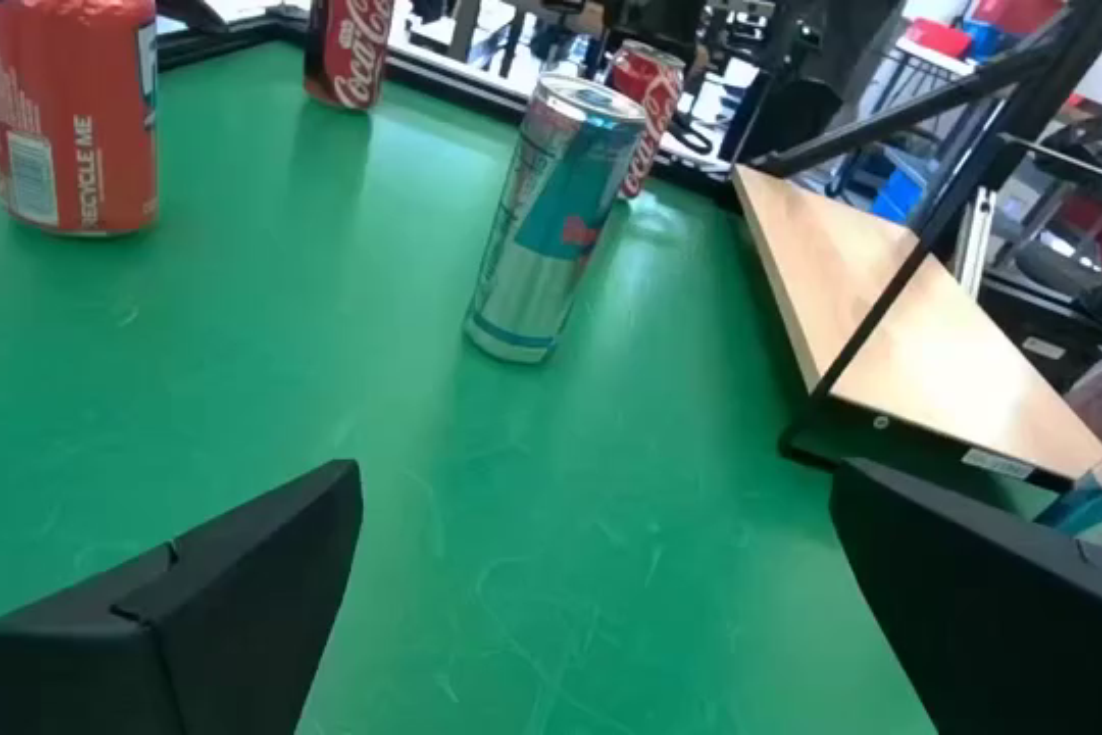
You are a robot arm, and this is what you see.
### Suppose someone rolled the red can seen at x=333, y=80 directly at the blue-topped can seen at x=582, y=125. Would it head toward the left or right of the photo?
Right.

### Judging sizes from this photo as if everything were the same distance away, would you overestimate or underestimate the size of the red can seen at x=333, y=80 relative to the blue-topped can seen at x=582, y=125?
Underestimate.

